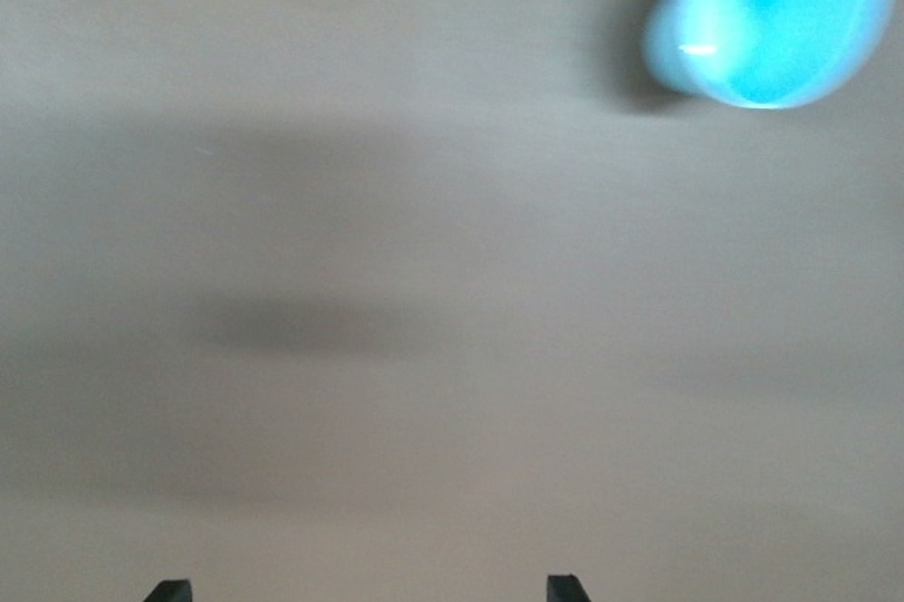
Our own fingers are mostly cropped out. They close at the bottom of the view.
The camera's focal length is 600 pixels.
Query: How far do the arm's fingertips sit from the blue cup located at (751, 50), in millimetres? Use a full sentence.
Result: The gap from the gripper tips to the blue cup located at (751, 50) is around 341 millimetres.
